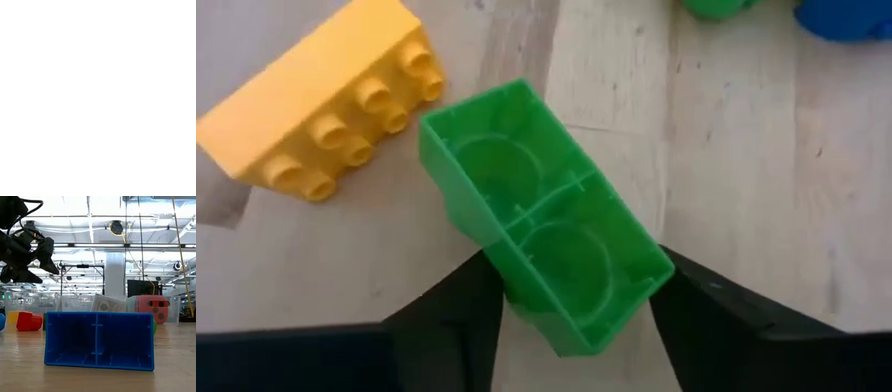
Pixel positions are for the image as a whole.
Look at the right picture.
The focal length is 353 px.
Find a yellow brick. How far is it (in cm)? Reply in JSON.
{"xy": [321, 108], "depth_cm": 9.4}
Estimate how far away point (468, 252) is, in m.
0.12
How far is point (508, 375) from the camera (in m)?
0.11
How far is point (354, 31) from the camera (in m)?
0.10
